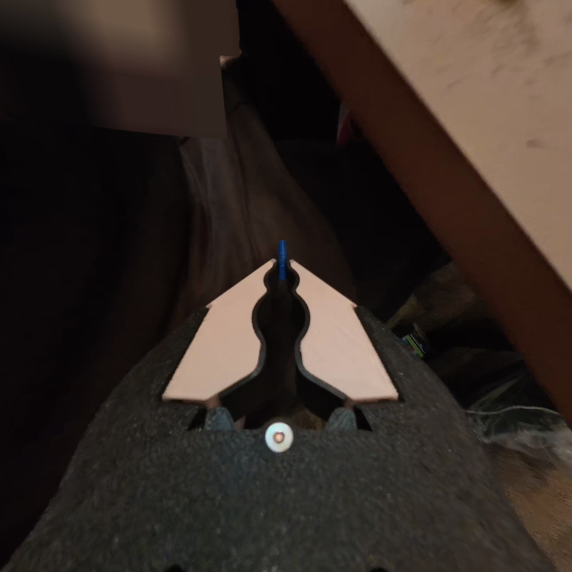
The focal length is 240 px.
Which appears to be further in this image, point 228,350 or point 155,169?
point 155,169

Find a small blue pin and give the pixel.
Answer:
[282,259]

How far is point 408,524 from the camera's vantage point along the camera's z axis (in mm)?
41

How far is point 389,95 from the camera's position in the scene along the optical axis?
0.294ft

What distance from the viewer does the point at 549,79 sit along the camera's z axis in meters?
0.082

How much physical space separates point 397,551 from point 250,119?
0.252 meters

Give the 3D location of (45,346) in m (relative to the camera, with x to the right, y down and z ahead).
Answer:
(-0.111, 0.028, 0.111)

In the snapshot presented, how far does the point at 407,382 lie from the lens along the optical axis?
6.8cm

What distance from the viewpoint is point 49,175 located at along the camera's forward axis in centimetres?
10.8

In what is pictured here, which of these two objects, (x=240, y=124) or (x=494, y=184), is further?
(x=240, y=124)

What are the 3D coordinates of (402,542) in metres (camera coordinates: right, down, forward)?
(0.019, 0.042, 0.039)

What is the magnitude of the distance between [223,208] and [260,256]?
0.157ft

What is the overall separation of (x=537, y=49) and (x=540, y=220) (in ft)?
0.215

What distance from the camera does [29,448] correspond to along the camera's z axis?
0.117m

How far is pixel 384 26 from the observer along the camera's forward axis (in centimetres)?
8.8

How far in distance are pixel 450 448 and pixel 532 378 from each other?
60.4cm

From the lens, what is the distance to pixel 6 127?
0.095m

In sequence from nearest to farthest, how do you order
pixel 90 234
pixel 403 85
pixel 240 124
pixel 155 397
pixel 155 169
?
pixel 155 397 → pixel 403 85 → pixel 90 234 → pixel 155 169 → pixel 240 124
